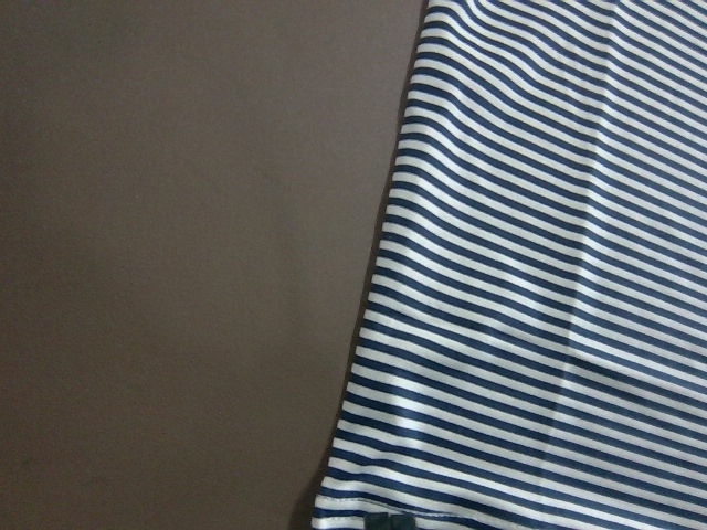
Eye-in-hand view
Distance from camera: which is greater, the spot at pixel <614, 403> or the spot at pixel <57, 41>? Probably the spot at pixel <614, 403>.
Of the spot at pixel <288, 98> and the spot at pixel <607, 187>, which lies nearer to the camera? Pretty sure it's the spot at pixel <288, 98>.
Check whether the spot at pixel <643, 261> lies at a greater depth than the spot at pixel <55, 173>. yes
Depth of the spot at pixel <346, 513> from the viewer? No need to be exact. About 17 centimeters.
